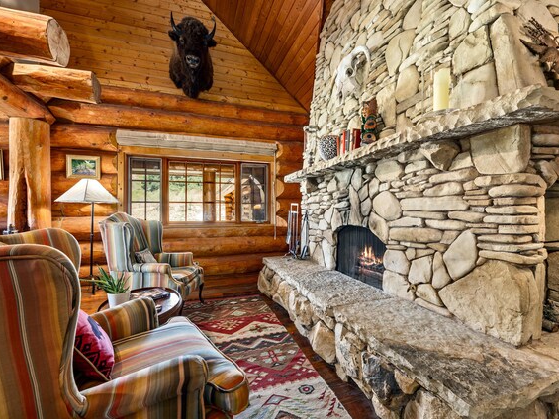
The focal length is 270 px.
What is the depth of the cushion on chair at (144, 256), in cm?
303.5
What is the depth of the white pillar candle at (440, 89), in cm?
175.1
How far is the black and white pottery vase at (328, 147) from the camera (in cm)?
288.5
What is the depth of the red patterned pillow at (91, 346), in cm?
101.9
